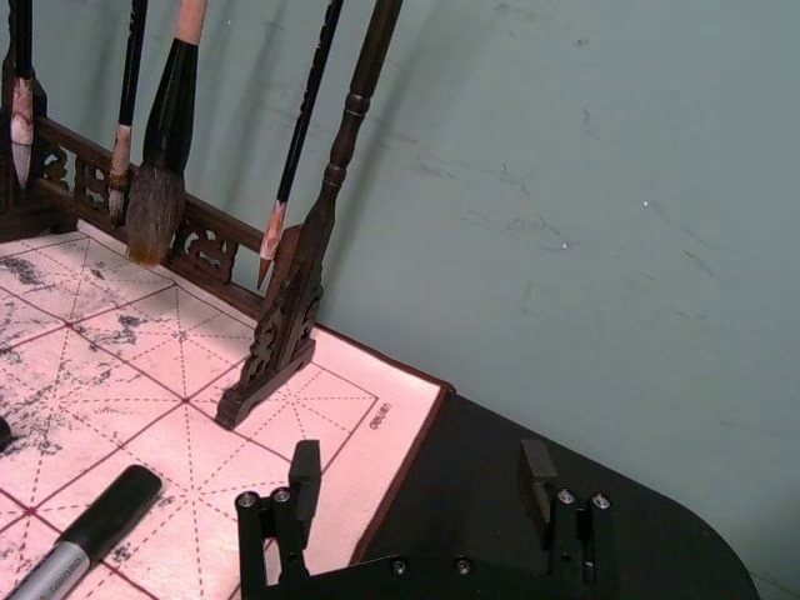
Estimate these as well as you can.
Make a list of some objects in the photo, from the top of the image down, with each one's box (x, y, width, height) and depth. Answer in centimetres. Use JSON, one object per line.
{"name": "calligraphy brush", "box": [125, 0, 83, 266], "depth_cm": 30.5}
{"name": "calligraphy brush", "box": [109, 0, 39, 226], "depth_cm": 32.9}
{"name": "wooden brush stand", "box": [0, 0, 401, 429], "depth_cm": 40.5}
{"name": "calligraphy brush", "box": [10, 0, 24, 189], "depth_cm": 34.1}
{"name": "white calligraphy practice mat", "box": [0, 222, 448, 378], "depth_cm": 32.2}
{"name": "black marker pen", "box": [5, 465, 156, 135], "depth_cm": 22.4}

